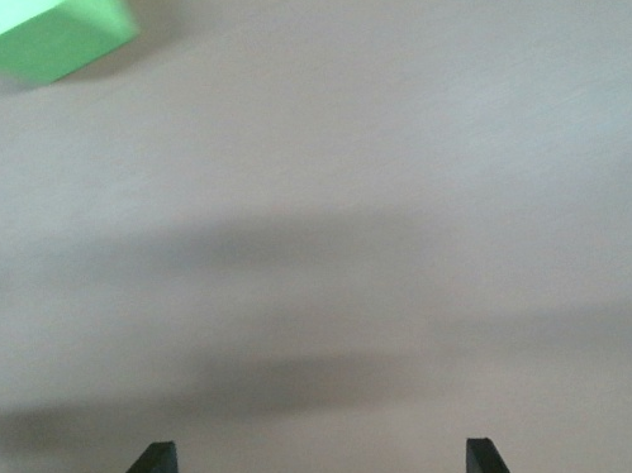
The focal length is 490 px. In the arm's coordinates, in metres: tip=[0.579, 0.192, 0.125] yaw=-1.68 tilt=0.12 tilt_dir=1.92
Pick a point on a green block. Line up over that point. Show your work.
Green block: at (33, 22)
Where the gripper would land: (358, 333)
Gap right in the picture ≈ -0.137 m
Gap up in the picture ≈ 0.160 m
Picture right, in the arm's axes = (cos(yaw), sin(yaw)) = (cos(-1.68), sin(-1.68)) = (-0.109, -0.994)
Picture up, in the arm's axes = (-sin(yaw), cos(yaw)) = (0.994, -0.109)
Move = gap right · picture right + gap up · picture up = -0.137 · (-0.109, -0.994) + 0.160 · (0.994, -0.109) = (0.174, 0.119) m
New position = tip + move = (0.579, 0.192) + (0.174, 0.119) = (0.753, 0.311) m
Length of the move = √(0.174² + 0.119²) = 0.211 m
Lined up already (within 0.02 m)? 0.211 ≥ 0.02, so no
